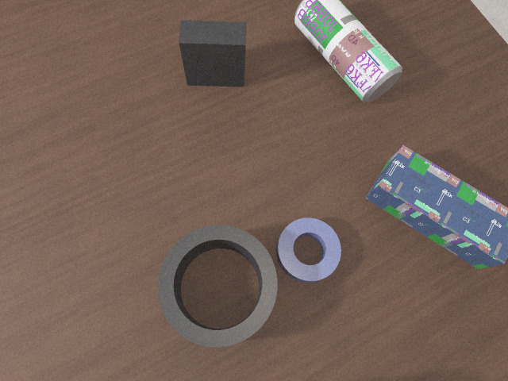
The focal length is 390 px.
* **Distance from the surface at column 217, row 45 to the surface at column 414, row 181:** 233 millimeters
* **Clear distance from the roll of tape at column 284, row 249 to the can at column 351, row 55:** 147 millimeters
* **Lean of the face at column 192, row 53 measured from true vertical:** 0°
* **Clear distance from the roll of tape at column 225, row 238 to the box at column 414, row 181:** 127 millimeters
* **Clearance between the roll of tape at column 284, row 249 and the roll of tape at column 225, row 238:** 11 millimeters
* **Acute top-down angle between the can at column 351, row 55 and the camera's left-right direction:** 55°
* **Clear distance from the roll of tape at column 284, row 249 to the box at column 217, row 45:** 170 millimeters
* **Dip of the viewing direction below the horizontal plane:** 72°
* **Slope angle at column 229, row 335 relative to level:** 0°
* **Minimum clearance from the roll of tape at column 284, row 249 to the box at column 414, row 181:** 57 millimeters
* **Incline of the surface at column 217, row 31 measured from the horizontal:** 0°
